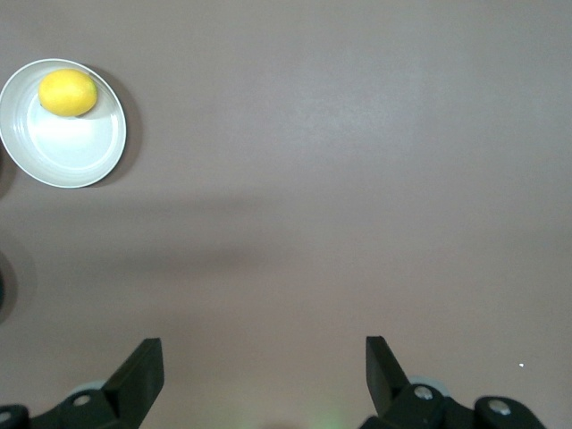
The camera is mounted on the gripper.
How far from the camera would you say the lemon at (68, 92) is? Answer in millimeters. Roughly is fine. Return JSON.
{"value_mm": 490}
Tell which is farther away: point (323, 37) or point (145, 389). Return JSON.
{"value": "point (323, 37)"}
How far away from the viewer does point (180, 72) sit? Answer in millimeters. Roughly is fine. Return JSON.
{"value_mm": 550}
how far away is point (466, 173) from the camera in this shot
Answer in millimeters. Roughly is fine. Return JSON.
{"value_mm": 586}
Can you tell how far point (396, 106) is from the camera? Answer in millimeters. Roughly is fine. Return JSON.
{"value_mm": 565}
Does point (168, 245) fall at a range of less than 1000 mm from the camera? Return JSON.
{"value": true}
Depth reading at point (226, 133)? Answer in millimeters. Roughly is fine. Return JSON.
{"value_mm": 569}
